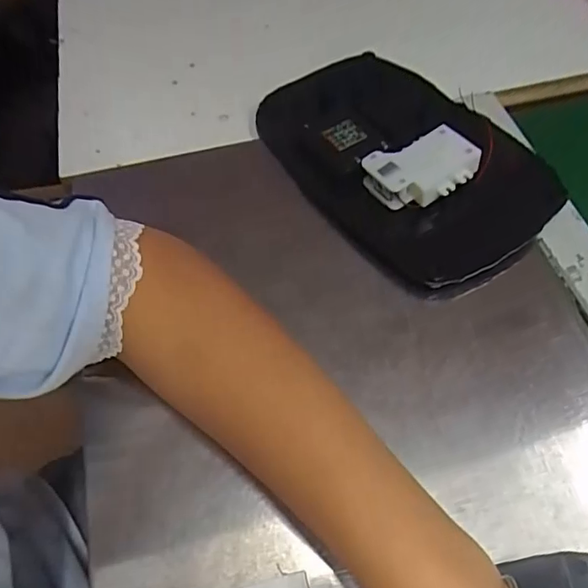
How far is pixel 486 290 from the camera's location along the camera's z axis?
0.335 metres

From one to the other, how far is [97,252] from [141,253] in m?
0.021

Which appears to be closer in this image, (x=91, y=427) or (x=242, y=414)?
(x=242, y=414)

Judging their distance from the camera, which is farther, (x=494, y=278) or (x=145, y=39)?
(x=145, y=39)

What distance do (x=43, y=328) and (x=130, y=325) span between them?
3.8cm

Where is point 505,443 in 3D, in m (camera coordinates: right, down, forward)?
(0.113, 0.080, 0.278)

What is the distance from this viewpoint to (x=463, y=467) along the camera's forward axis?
0.905ft

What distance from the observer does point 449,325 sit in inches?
12.45

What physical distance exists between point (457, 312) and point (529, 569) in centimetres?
14.3

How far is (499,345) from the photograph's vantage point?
0.303 m

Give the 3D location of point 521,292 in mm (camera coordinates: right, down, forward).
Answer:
(142, -1, 325)

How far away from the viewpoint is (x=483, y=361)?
11.78 inches

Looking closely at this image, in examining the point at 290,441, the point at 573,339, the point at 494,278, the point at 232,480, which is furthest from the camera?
the point at 494,278

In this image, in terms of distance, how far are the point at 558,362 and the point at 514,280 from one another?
0.061m

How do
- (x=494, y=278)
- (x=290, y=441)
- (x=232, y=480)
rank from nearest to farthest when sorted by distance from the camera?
(x=290, y=441) < (x=232, y=480) < (x=494, y=278)

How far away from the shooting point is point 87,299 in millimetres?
246

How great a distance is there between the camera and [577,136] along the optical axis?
472 mm

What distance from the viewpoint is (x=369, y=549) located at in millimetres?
194

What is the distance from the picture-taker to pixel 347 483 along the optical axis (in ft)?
0.668

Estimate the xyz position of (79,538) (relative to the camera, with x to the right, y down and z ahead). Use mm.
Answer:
(-165, 189, 401)

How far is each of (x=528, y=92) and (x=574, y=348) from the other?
0.803ft

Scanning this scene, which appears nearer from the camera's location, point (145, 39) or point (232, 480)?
point (232, 480)
